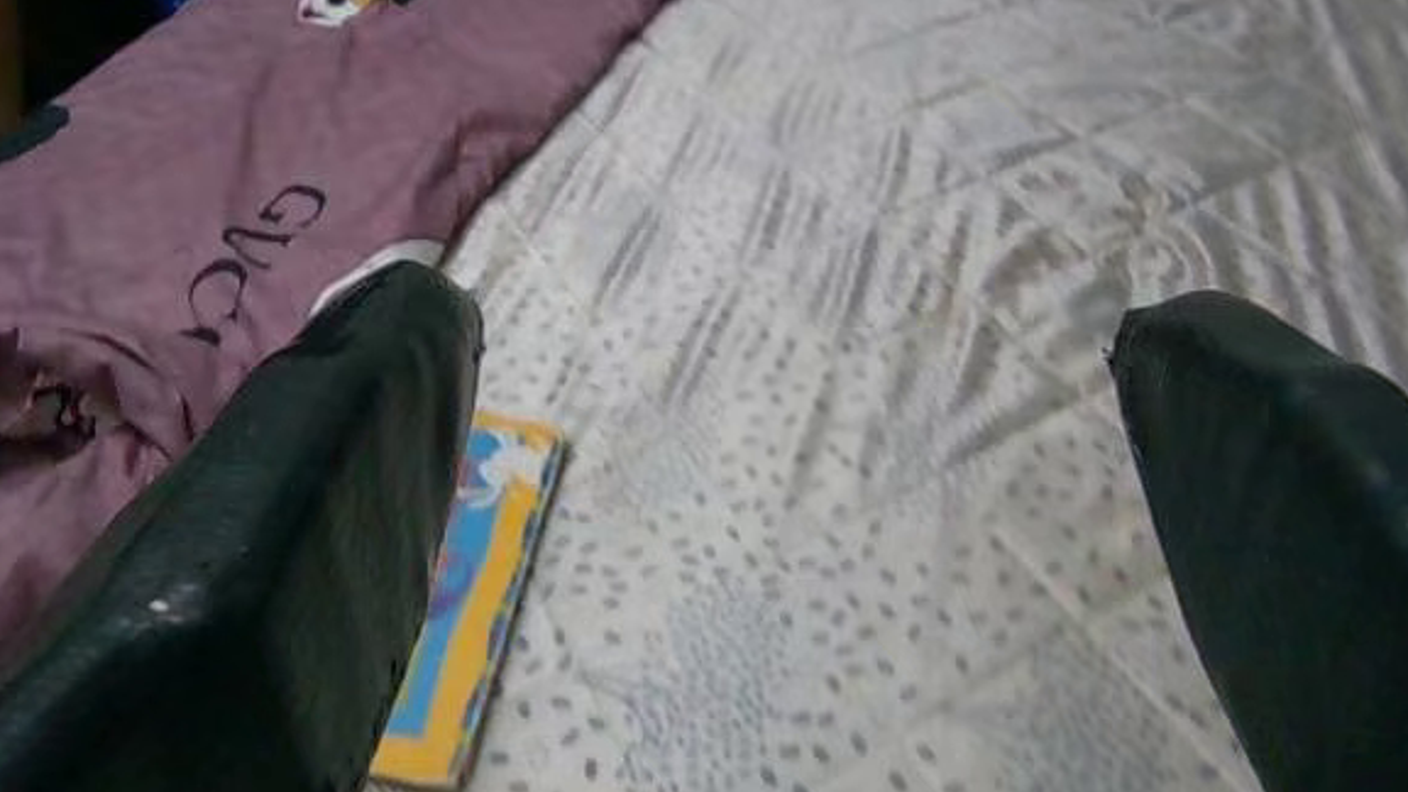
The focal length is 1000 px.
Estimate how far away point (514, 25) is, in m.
0.845
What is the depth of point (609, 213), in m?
0.681
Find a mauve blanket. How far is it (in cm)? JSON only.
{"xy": [321, 118], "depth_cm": 74.3}
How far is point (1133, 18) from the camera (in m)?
0.862
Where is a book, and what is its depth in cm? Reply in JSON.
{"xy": [512, 465], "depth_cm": 51.4}
